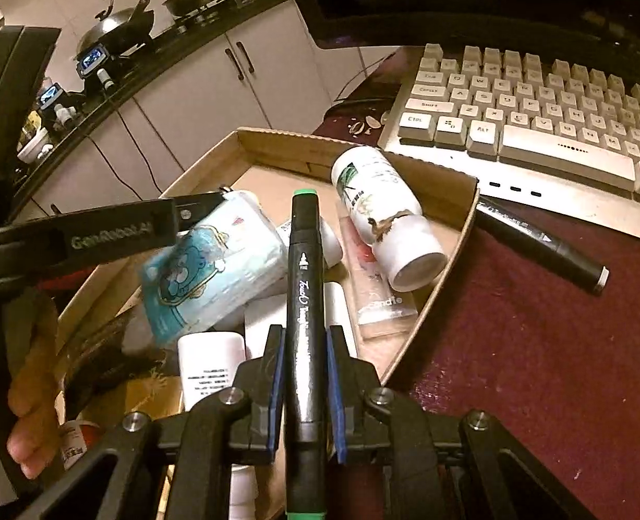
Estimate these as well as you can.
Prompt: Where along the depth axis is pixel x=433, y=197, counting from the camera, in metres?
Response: Close to 0.175 m.

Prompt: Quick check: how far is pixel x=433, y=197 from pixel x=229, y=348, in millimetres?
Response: Straight line: 134 mm.

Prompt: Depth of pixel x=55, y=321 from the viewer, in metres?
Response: 0.102 m.

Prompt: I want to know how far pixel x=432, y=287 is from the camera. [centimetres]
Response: The depth is 16.0 cm.

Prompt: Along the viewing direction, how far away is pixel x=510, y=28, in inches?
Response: That's 7.1 in.

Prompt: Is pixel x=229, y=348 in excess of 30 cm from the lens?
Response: Nope

